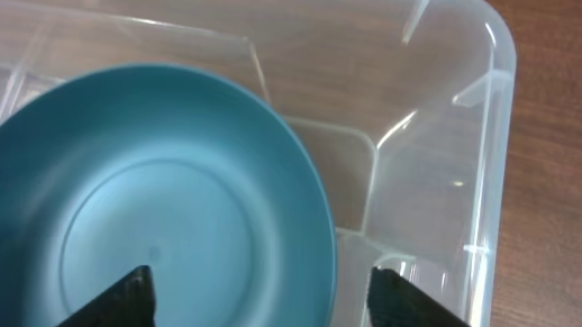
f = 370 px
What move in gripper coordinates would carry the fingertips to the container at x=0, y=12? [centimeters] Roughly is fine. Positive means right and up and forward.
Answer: -23, 5, 25
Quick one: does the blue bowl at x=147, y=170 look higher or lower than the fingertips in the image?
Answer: higher
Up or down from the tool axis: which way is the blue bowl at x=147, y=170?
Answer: down
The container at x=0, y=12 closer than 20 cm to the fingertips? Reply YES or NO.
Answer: NO
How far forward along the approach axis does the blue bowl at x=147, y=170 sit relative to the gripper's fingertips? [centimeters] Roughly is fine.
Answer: 14
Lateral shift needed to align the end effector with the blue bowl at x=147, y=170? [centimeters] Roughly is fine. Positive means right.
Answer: -8
